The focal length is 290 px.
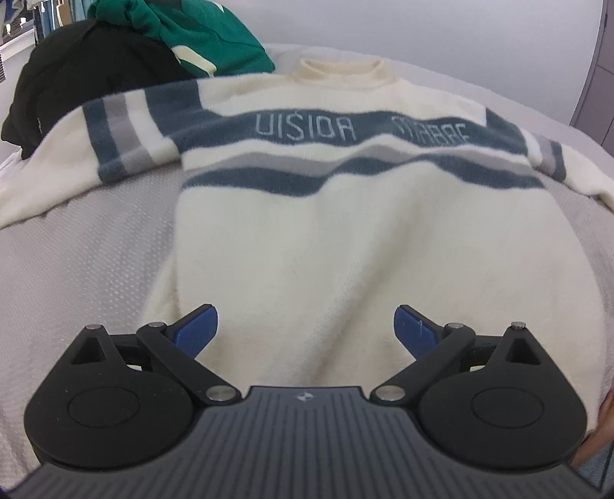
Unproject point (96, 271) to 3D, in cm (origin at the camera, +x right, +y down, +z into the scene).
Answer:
(-19.8, 2.7, 21.7)

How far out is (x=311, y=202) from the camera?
9.99 inches

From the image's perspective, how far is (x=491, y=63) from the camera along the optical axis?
1167 mm

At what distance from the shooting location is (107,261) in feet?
0.740

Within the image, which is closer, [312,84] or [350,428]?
[350,428]

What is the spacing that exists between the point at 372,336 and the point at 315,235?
0.292 feet

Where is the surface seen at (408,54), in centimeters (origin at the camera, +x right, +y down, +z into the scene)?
(60.0, -110.9, 134.2)

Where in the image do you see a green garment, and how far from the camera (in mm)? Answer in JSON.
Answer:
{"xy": [191, 34], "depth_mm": 369}

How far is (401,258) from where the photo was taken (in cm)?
21.7

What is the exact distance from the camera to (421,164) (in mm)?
264

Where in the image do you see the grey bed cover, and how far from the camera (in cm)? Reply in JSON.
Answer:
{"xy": [88, 245], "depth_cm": 23.6}

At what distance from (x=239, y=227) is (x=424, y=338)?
0.553 ft

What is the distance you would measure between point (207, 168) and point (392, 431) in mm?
292

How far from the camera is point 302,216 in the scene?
24.2 centimetres

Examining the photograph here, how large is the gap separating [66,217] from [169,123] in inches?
7.62

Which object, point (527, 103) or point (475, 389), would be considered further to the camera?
point (527, 103)

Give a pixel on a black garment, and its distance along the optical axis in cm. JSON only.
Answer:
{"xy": [84, 88], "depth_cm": 29.6}

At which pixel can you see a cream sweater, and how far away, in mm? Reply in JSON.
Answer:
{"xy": [345, 238], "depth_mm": 213}

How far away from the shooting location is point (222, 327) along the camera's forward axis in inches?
7.00

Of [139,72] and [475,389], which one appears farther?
[139,72]

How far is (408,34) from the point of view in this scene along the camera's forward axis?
4.113 feet
